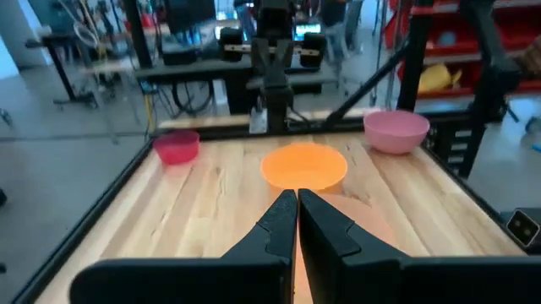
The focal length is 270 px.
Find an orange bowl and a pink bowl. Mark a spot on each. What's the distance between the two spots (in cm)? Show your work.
Orange bowl: pixel (305, 165), depth ≈ 60.1 cm
Pink bowl: pixel (390, 140), depth ≈ 63.4 cm
Offset in the image plane ≈ 20.8 cm
Depth offset = 63.4 − 60.1 = 3.3 cm
Distance = √(offset in the image plane² + depth offset²) = √(20.8² + 3.3²) = 21.1 cm
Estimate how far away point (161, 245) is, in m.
0.468
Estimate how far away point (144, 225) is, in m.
0.514
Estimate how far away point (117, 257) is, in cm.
45.2
